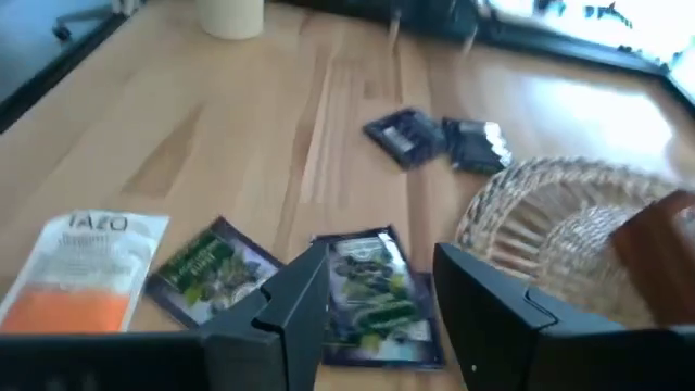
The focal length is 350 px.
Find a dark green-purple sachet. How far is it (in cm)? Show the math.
Position in the image: (374, 288)
Endpoints: (373, 229), (382, 364)
Size in pixels = √((382 - 373)² + (364 - 229)²) = 135 px
Real size ≈ 9.2 cm
Depth = focal length × real size / size in pixels = 350 × 9.2 / 135 = 23.9 cm
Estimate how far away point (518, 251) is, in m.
0.272
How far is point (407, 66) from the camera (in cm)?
43.2
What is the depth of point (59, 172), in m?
0.250
